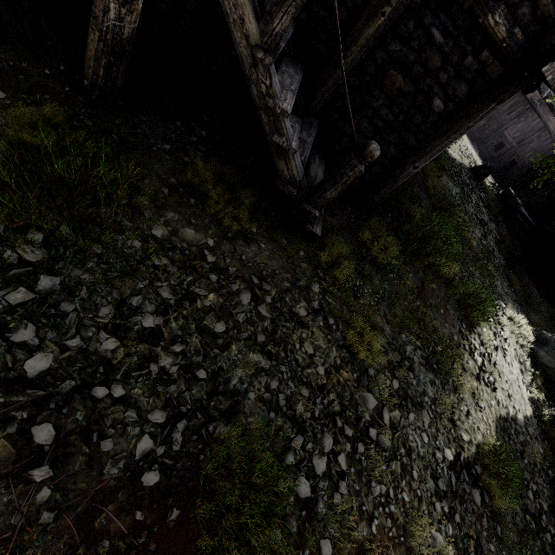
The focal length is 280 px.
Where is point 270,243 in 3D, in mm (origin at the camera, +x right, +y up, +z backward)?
(-108, 568, -4605)

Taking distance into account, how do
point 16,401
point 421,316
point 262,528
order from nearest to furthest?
1. point 16,401
2. point 262,528
3. point 421,316

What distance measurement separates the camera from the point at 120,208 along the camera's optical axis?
10.1ft

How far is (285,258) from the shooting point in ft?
15.3

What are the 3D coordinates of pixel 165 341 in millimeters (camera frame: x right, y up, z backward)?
(-1186, -673, -2932)

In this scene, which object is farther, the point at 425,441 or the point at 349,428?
the point at 425,441

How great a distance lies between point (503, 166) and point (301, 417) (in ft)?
121

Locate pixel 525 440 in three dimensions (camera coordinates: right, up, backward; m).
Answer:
(5.89, -3.89, -6.60)

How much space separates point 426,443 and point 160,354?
4588mm

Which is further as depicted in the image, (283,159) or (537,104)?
(537,104)

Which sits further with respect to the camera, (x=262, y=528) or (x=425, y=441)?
(x=425, y=441)

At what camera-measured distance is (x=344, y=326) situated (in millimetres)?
4777

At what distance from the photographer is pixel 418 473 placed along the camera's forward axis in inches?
169

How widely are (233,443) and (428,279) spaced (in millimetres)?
5807

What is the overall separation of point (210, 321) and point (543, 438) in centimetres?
990

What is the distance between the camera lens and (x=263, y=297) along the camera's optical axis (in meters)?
4.00

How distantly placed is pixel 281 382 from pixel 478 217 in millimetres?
13298

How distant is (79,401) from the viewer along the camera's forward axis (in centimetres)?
232

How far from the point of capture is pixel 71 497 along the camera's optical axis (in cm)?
206

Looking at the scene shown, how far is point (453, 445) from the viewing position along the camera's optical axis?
513cm

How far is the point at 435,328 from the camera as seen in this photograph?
622 centimetres

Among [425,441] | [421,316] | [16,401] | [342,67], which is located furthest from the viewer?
[421,316]

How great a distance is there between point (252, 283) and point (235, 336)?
0.83 metres
